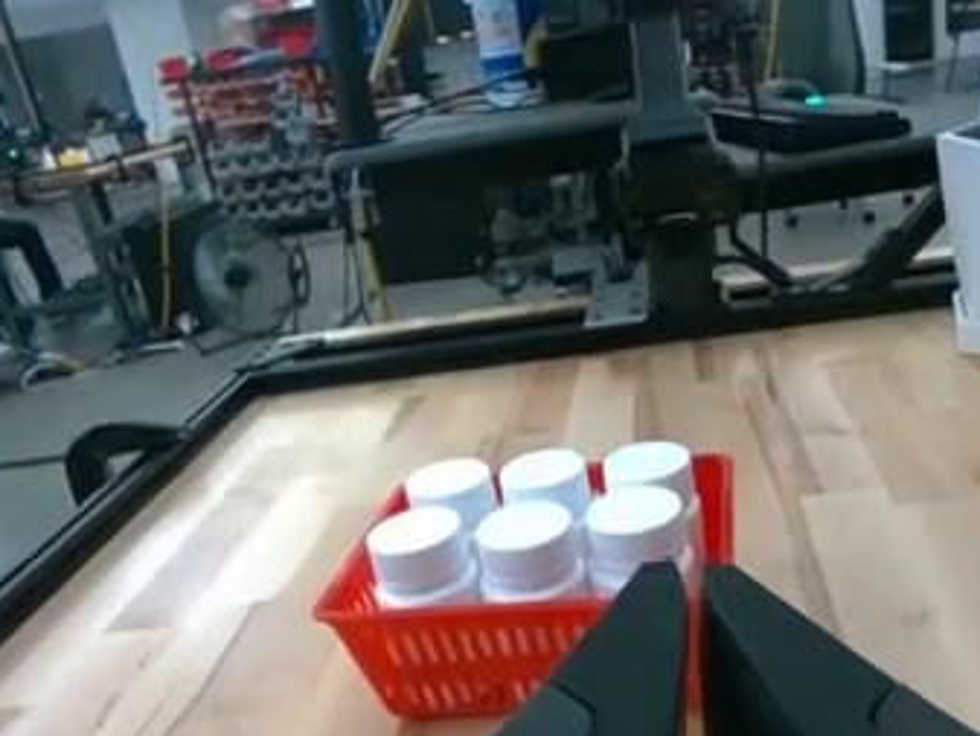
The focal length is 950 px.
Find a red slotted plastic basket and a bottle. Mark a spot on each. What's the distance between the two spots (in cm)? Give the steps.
Red slotted plastic basket: at (458, 661), depth ~ 33.4 cm
Bottle: at (426, 565), depth ~ 33.0 cm
Difference in the image plane ~ 3.6 cm
Depth difference = 33.4 - 33.0 = 0.4 cm
Straight-line distance = sqrt(difference in the image plane**2 + depth difference**2) = sqrt(3.6**2 + 0.4**2) = 3.6 cm
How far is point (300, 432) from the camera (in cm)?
63.9
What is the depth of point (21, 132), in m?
3.415
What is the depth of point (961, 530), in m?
0.410
